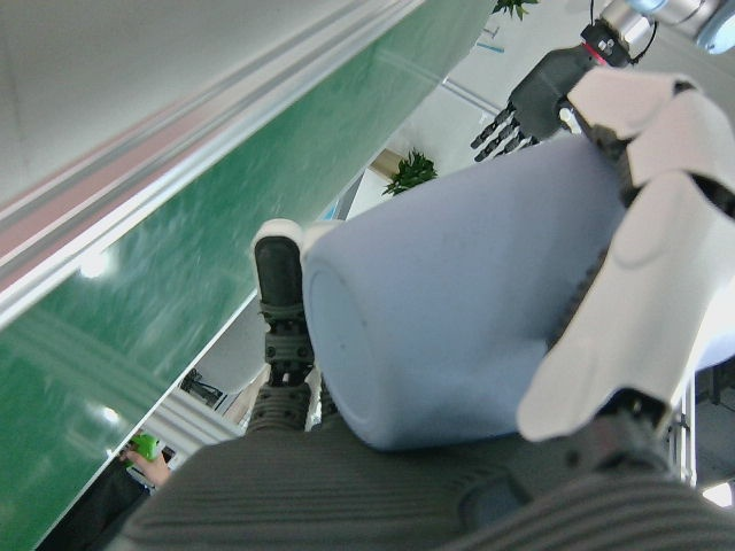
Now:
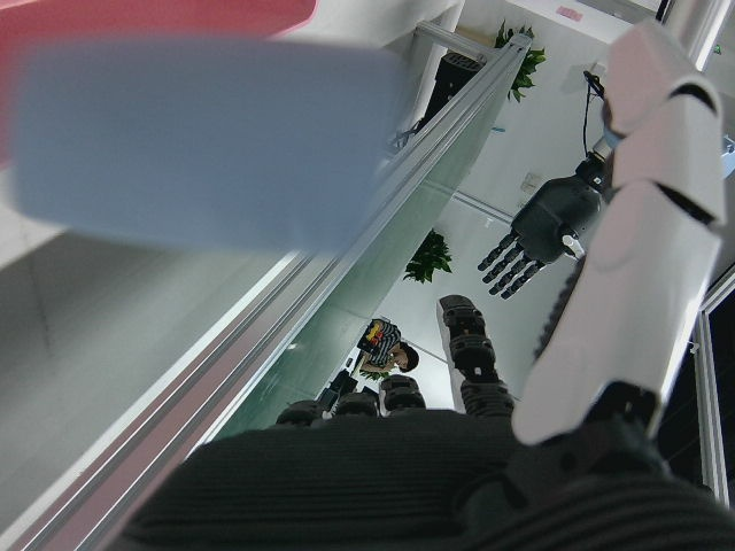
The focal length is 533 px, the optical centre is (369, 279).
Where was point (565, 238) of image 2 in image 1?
[562, 111]
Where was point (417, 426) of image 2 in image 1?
on the gripper
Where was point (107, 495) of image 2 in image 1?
[79, 204]
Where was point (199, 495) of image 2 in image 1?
on the gripper
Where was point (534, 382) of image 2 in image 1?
on the gripper
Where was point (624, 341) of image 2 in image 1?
on the gripper
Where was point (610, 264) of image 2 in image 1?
on the gripper
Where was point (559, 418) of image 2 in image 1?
on the gripper
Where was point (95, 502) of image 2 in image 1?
[66, 208]
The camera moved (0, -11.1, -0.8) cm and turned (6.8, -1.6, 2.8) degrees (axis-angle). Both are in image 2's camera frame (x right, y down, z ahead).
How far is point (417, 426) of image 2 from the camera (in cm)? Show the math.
Match in image 1: it moves with the camera, so can't triangulate
Estimated depth ≈ 9.4 cm
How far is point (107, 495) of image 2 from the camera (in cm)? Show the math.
Match in image 1: (79, 204)
Lens distortion: small
Without the rotation = (79, 204) rotated by (-6.8, 1.6, -2.8) degrees = (99, 282)
Disparity in y = 282 - 495 = -213 px
Pixels from centre = 282 - 279 = 3 px
Depth = (focal length · move down - pixels from centre · move ahead) / disparity = (533 · (-11.1) - 3 · (-0.8)) / (-213) = (-5916.3 - (-2.4)) / (-213) = -5913.9 / (-213) = 27.8 cm
